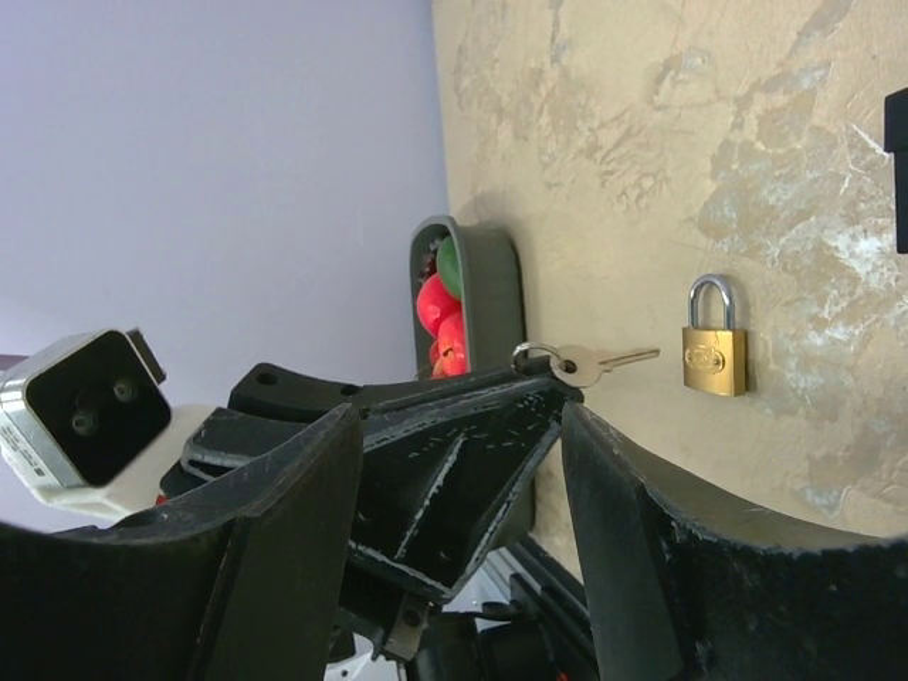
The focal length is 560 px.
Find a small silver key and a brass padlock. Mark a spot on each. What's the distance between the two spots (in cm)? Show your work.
Small silver key: at (578, 365), depth ≈ 16.1 cm
Brass padlock: at (714, 351), depth ≈ 26.5 cm
Offset in the image plane ≈ 8.6 cm
Depth offset = 26.5 − 16.1 = 10.4 cm
Distance = √(offset in the image plane² + depth offset²) = √(8.6² + 10.4²) = 13.5 cm
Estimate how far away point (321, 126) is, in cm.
72.7
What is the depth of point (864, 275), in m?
0.201
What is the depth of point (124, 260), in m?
0.670
